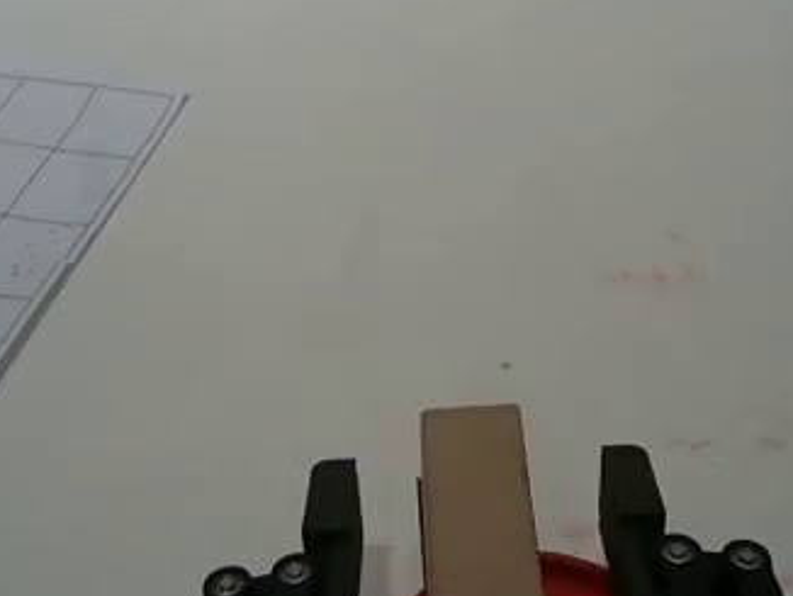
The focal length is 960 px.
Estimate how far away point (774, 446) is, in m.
0.215
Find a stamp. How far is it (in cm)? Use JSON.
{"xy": [482, 538], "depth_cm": 15.1}
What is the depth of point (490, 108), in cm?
29.8
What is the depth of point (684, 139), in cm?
29.1
